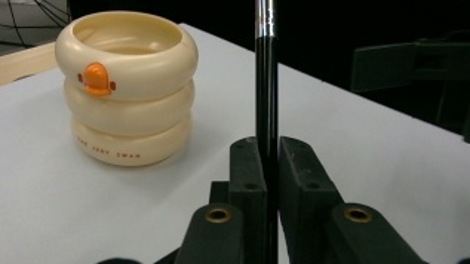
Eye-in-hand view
The real width of the cup is roughly 10 cm.
Taking depth into account, the cup near (128,86) and the brush near (266,76) are 15 cm apart.
Of the cup and the brush, the camera is farther from the cup.
